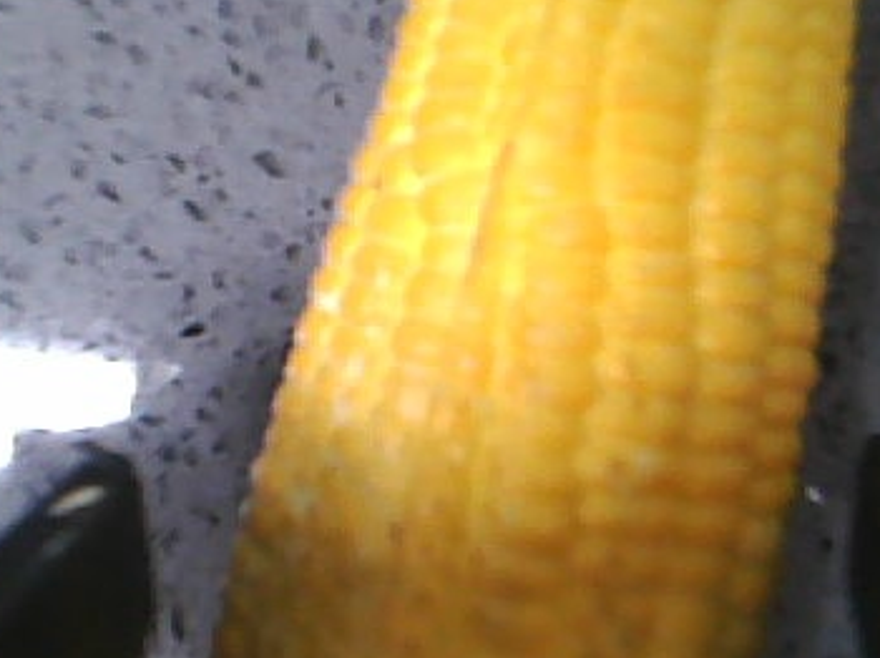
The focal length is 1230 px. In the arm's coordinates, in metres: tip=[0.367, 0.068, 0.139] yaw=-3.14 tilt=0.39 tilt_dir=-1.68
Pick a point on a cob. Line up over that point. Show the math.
Cob: pixel (587, 352)
Where the gripper would land: (503, 533)
Offset right in the image ≈ 0.006 m
Offset up in the image ≈ 0.019 m
Image right, in the arm's axes = (cos(yaw), sin(yaw)) = (cos(-3.14), sin(-3.14)) = (-1.000, -0.002)
Image up, in the arm's axes = (-sin(yaw), cos(yaw)) = (0.002, -1.000)
Move = offset right × image right + offset up × image up = 0.006 × (-1.000, -0.002) + 0.019 × (0.002, -1.000) = (-0.006, -0.019) m
Goal = tip + move = (0.367, 0.068) + (-0.006, -0.019) = (0.361, 0.049) m
Distance to move = √((-0.006)² + (-0.019)²) = 0.01992 m
Lined up before moving (within 0.02 m)? 0.01992 < 0.02, so yes
